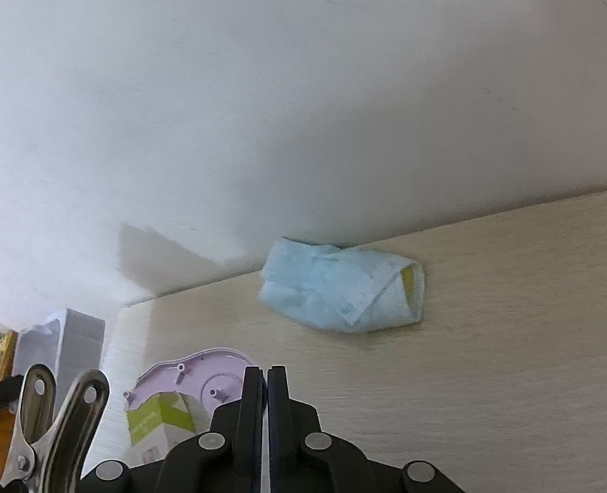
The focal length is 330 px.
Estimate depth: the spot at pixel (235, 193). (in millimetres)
About 266 mm from the camera.

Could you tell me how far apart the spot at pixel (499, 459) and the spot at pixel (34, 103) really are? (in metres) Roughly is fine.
The distance is about 0.42 m.

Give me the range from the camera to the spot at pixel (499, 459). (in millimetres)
139 mm, roughly.

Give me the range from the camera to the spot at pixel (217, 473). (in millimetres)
63 mm.

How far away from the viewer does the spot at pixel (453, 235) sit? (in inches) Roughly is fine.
10 in.

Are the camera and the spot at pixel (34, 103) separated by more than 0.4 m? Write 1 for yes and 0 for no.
0

